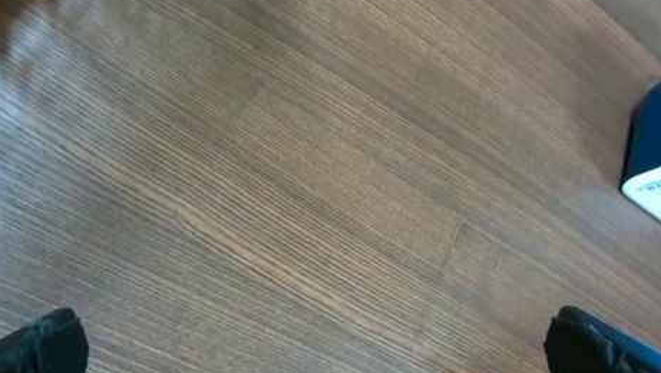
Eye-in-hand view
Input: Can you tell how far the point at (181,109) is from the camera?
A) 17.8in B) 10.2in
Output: B
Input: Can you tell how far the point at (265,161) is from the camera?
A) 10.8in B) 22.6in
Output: A
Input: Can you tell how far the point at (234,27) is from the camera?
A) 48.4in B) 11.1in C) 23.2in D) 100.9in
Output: B
